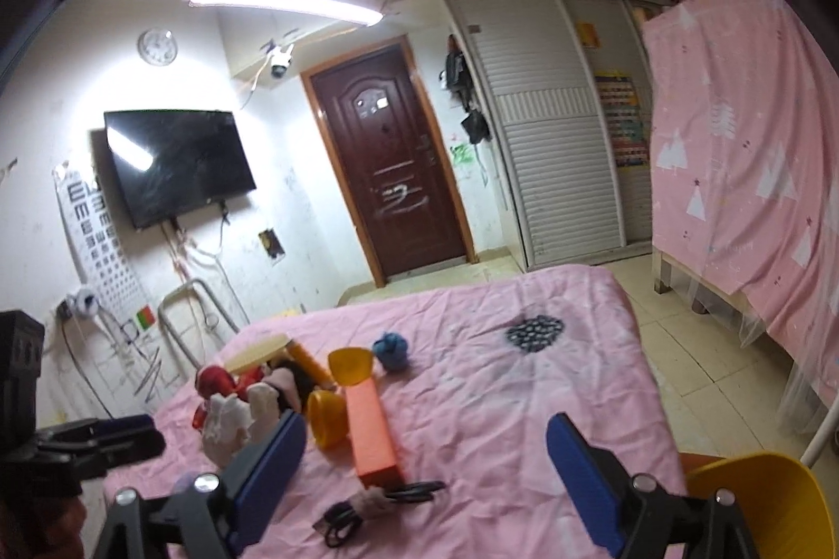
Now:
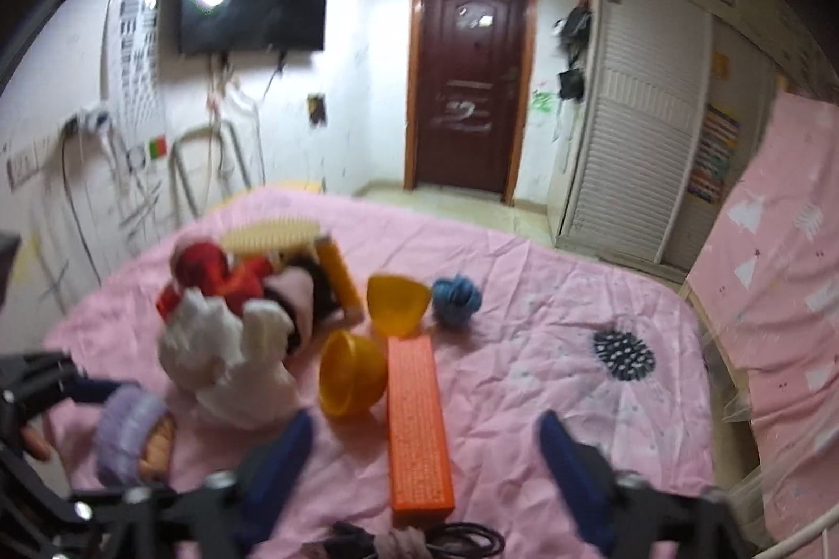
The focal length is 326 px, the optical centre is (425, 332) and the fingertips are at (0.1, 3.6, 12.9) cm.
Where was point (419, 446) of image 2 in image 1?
[370, 438]
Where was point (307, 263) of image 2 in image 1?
[286, 363]
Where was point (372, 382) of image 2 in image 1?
[338, 416]
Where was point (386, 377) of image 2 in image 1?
[346, 409]
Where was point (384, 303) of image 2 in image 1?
[342, 370]
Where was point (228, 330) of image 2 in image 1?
[242, 410]
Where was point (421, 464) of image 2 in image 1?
[372, 447]
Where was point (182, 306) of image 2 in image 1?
[211, 407]
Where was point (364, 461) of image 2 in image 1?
[348, 467]
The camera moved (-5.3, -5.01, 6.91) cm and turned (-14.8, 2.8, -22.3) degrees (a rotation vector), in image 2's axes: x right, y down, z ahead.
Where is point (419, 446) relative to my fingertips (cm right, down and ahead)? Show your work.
Same point in image 1: (370, 438)
Lens distortion: small
Corrected for the turn = (370, 438) rotated by (14.8, -2.8, 22.3) degrees = (337, 322)
Shift in y = 322 − 446 = -124 px
Pixels from centre = 322 − 332 = -10 px
Depth = (focal length × move down − pixels from centre × move ahead) / shift = (326 × (-5.01) − (-10) × 6.91) / (-124) = (-1633.26 − (-69.1)) / (-124) = -1564.16 / (-124) = 12.6 cm
Right of the camera ≈ -0.2 cm
Down from the camera ≈ 4.6 cm
From the fingertips = (right, down, depth) − fingertips = (-0.2, 4.6, 12.6) − (0.1, 3.6, 12.9) = (-0.3, 1.0, -0.3) cm
Between the fingers? yes
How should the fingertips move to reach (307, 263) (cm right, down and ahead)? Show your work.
Same point in image 1: (286, 363)
Lens distortion: small
Corrected for the turn = (286, 363) rotated by (14.8, -2.8, 22.3) degrees = (278, 218)
Shift in y = 218 − 263 = -45 px
Pixels from centre = 218 − 332 = -114 px
Depth = (focal length × move down − pixels from centre × move ahead) / shift = (326 × (-5.01) − (-114) × 6.91) / (-45) = (-1633.26 − (-787.74)) / (-45) = -845.52 / (-45) = 18.8 cm
Right of the camera ≈ -7.2 cm
Down from the camera ≈ -4.2 cm
From the fingertips = (right, down, depth) − fingertips = (-7.2, -4.2, 18.8) − (0.1, 3.6, 12.9) = (-7.3, -7.8, 5.9) cm
Between the fingers? no
